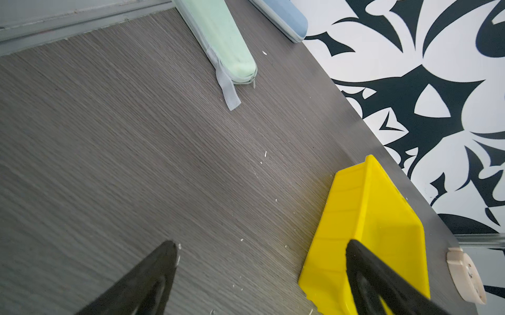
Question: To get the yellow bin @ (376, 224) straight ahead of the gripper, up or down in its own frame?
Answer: down

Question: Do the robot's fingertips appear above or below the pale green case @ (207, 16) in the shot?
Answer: below

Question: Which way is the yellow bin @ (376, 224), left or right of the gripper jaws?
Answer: right

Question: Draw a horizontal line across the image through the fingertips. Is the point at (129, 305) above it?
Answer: no

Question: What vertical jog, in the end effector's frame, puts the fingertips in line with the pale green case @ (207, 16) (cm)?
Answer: 13.6 up

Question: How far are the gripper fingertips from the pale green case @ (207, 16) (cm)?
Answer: 27.9

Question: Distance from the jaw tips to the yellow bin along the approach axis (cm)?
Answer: 20.5

